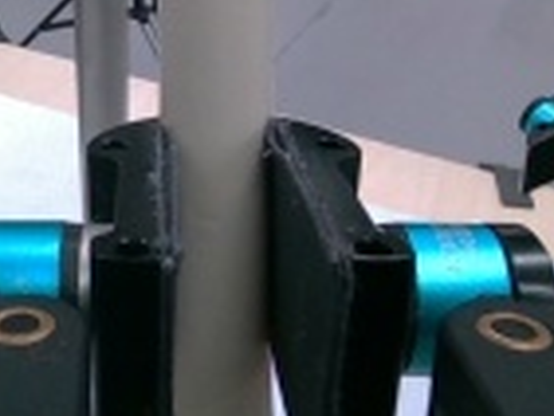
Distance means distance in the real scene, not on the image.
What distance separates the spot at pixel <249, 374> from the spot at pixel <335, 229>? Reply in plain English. The spot at pixel <249, 374> and the spot at pixel <335, 229> are 2.8 centimetres apart.
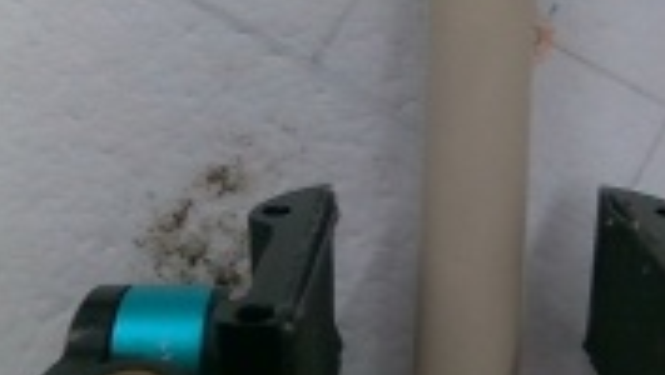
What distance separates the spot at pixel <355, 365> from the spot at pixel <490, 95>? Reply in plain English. The spot at pixel <355, 365> and the spot at pixel <490, 95> are 4.1 centimetres apart.
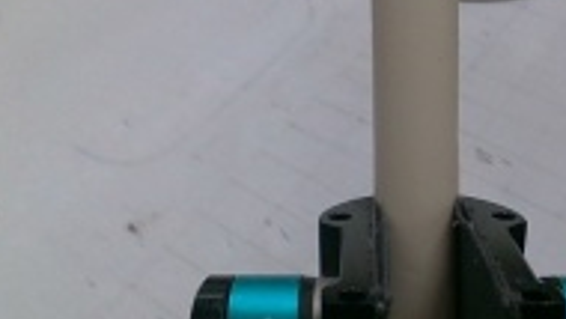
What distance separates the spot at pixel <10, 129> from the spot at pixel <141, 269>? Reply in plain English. The spot at pixel <10, 129> and the spot at pixel <141, 269> are 10.1 centimetres apart.
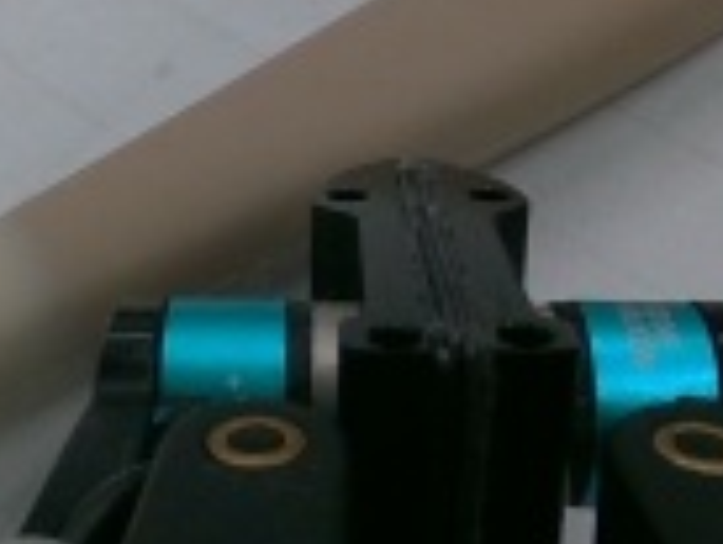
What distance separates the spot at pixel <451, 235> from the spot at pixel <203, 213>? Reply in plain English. The spot at pixel <451, 235> and the spot at pixel <203, 213> are 2.2 centimetres apart.
